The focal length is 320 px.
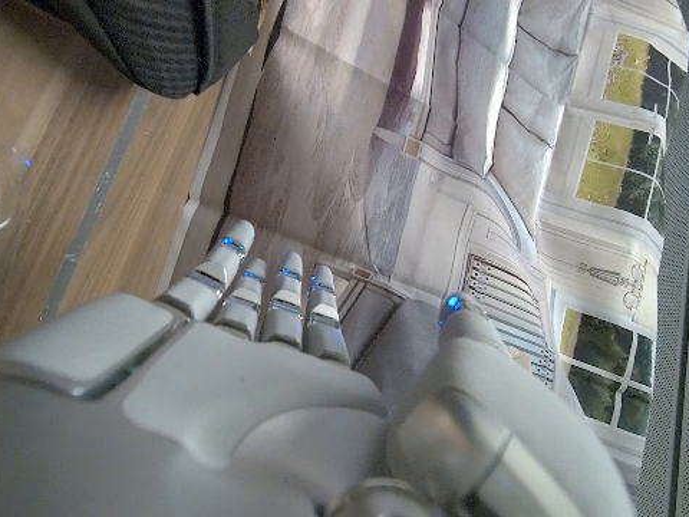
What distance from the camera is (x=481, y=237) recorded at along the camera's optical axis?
18.84 inches

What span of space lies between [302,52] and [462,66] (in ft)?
0.959

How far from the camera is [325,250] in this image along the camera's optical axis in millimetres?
428

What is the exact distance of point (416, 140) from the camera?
1.534 ft

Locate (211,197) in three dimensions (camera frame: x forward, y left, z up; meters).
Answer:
(0.436, 0.185, 0.078)

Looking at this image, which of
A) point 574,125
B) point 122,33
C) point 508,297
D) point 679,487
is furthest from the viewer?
point 679,487

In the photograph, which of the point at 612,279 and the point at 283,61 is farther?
the point at 612,279

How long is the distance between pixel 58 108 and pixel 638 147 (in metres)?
0.873

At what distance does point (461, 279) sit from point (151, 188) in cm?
40.3

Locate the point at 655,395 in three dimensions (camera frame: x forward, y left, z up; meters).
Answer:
(1.080, -1.012, -0.415)

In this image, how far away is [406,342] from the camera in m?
0.439

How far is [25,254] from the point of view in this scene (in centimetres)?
18.7

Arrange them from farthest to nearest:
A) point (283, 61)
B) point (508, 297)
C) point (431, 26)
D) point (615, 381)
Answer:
point (615, 381)
point (431, 26)
point (508, 297)
point (283, 61)

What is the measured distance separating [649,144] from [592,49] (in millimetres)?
214

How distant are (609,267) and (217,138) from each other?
714 millimetres

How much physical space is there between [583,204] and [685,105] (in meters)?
1.237

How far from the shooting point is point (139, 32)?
0.155m

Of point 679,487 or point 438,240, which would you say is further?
point 679,487

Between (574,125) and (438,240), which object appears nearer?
(438,240)

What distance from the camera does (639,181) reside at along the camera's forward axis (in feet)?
2.083

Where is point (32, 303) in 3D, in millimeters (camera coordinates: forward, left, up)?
(206, 213, -28)

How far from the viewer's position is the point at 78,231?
9.06 inches

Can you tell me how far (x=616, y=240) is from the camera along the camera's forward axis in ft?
2.043
